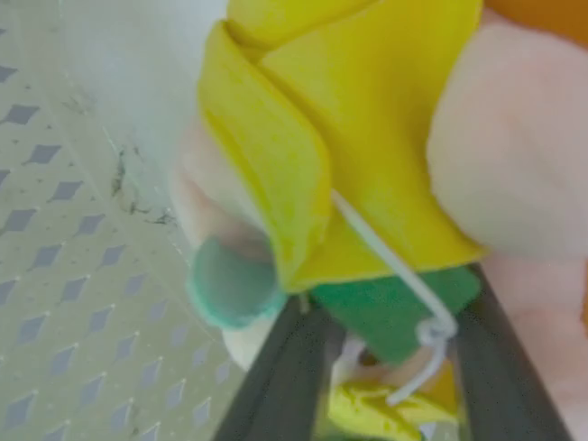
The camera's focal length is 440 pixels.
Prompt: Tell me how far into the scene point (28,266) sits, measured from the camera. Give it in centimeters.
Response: 15.9 centimeters.

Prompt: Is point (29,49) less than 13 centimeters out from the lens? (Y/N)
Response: N.

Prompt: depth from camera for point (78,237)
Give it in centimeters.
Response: About 17.5 centimeters.

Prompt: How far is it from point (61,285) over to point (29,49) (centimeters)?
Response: About 7.8 centimeters, straight-line.

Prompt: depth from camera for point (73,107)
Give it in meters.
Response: The camera is 0.176 meters from point (73,107).

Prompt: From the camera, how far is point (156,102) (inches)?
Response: I'd say 7.0 inches.

